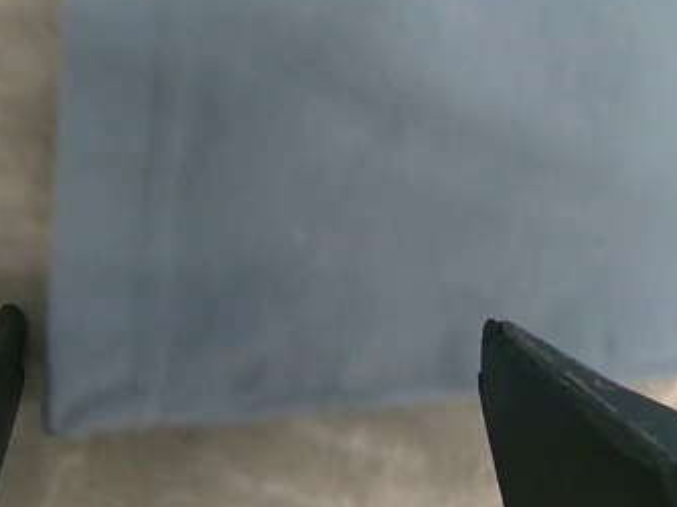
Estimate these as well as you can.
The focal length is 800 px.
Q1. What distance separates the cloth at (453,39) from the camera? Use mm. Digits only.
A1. 151

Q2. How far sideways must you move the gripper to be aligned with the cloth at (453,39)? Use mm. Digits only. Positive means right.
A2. 38

